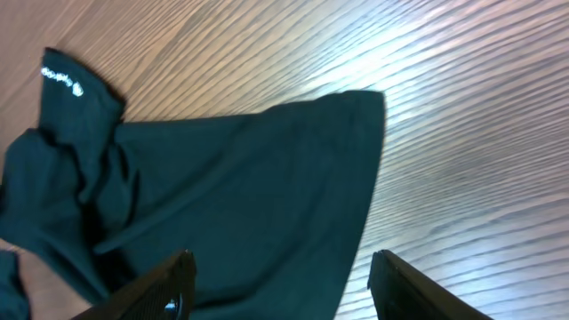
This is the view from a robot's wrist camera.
If only the left half of the picture were blacked out, would the small white logo @ 60,76 be mostly blacked out too? yes
If you stood in front of the camera facing into its lens, which hand would be on the side of the small white logo @ 60,76: right or left? right
